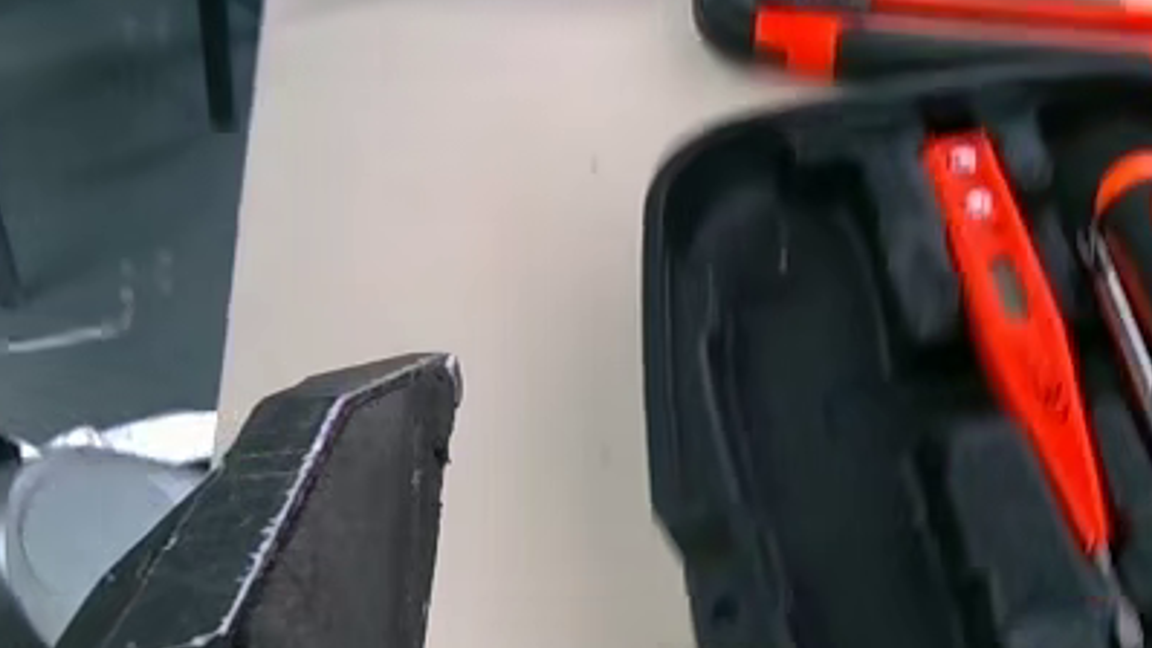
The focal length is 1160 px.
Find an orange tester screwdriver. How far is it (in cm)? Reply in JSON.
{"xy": [1023, 342], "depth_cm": 23.4}
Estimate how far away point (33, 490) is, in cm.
39.3
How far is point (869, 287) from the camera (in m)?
0.26
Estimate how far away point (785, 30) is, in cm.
31.0
